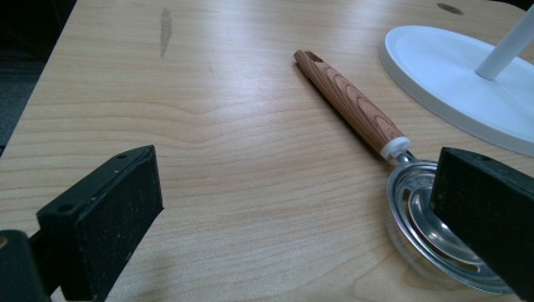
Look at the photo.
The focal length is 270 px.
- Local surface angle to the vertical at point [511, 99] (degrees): 90 degrees
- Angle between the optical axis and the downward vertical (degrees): 44 degrees
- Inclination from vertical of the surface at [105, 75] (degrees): 90 degrees
